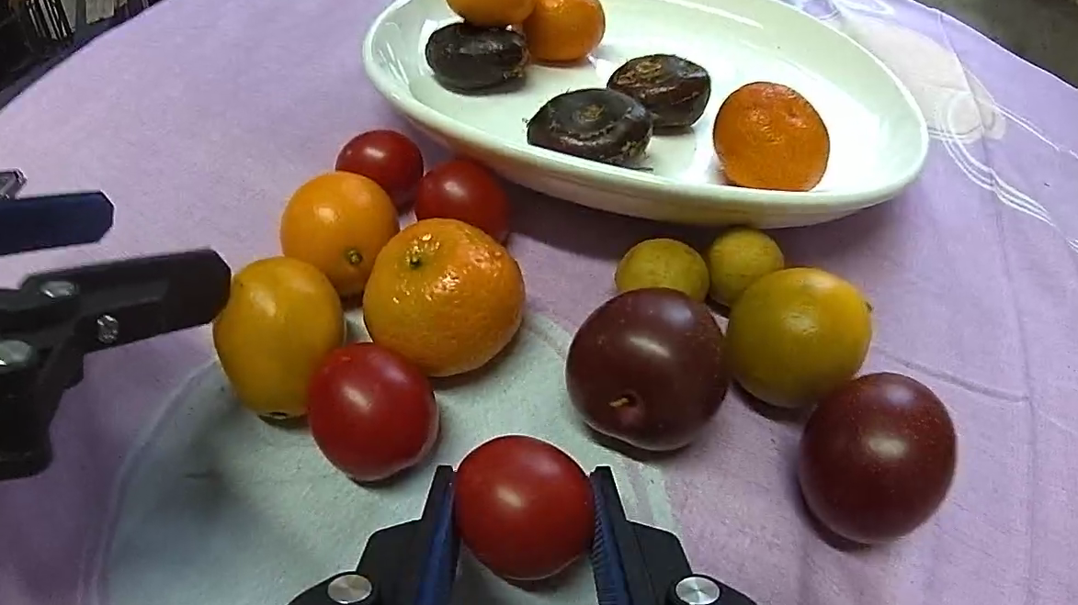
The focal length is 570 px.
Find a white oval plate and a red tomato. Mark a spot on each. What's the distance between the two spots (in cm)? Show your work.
White oval plate: pixel (743, 36), depth: about 27.4 cm
Red tomato: pixel (524, 500), depth: about 10.2 cm
Gap across the image: about 24.0 cm
Depth gap = 27.4 - 10.2 = 17.2 cm
Straight-line distance = sqrt(gap across the image^2 + depth gap^2) = sqrt(24.0^2 + 17.2^2) = 29.5 cm
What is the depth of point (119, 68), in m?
0.291
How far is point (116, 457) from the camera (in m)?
0.133
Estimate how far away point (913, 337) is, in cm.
16.1
